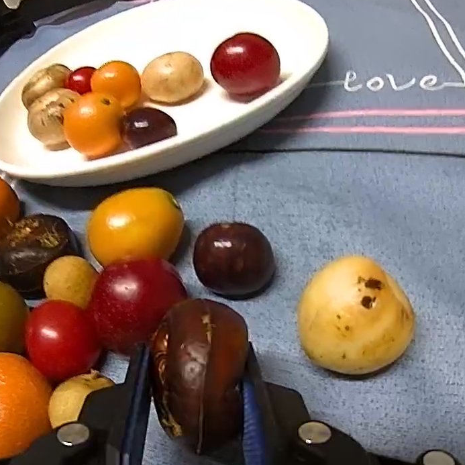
Input: The dark brown chestnut-like fruit @ x=198, y=370 is not as close as the pale yellow fruit @ x=355, y=314 to which side edge of the photo, left or right?
[1] right
[2] left
Output: 1
Input: If the robot clears objects from left to right in the image, which does it pick first, the dark brown chestnut-like fruit @ x=198, y=370 or the pale yellow fruit @ x=355, y=314?
[1] the pale yellow fruit
[2] the dark brown chestnut-like fruit
Output: 2
